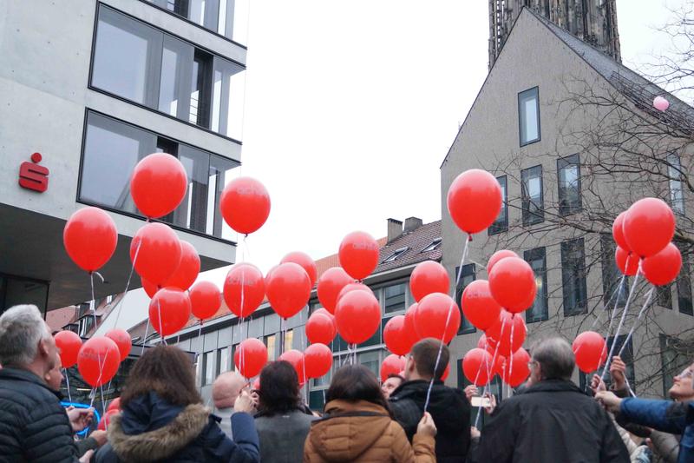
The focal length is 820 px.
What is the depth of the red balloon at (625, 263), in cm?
839.8
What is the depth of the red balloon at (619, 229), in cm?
790.6
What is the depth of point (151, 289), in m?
9.80
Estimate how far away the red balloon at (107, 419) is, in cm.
757.6
